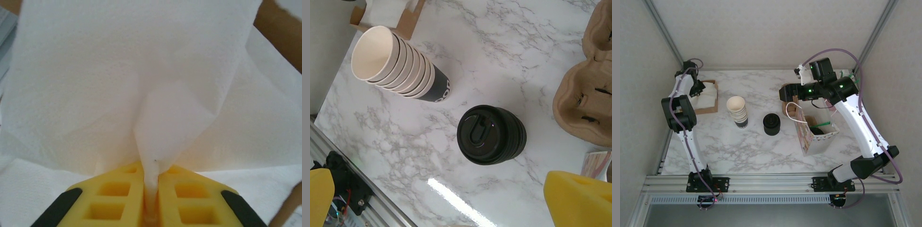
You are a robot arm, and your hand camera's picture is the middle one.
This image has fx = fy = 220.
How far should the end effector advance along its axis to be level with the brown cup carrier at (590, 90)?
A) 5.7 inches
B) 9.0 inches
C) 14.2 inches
B
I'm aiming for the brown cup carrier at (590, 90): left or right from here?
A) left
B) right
B
